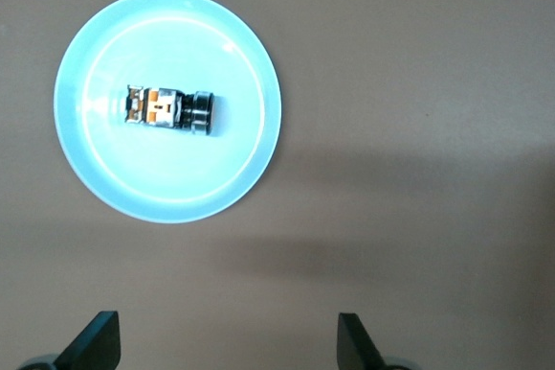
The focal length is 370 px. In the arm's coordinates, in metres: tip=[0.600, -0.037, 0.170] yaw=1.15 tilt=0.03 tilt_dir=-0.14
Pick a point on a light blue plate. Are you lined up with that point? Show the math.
Light blue plate: at (166, 39)
Spot straight below the gripper: (238, 238)
Offset right in the picture ≈ -0.056 m
Offset up in the picture ≈ 0.171 m
Picture right, in the arm's axes = (cos(yaw), sin(yaw)) = (cos(1.15), sin(1.15)) = (0.408, 0.913)
Picture up, in the arm's axes = (-sin(yaw), cos(yaw)) = (-0.913, 0.408)
Move = offset right * picture right + offset up * picture up = -0.056 * (0.408, 0.913) + 0.171 * (-0.913, 0.408) = (-0.179, 0.019) m
Target = tip + move = (0.600, -0.037) + (-0.179, 0.019) = (0.421, -0.018) m
Length of the move = sqrt((-0.179)^2 + 0.019^2) = 0.180 m
Lined up (within 0.02 m)? 0.180 >= 0.02, so no
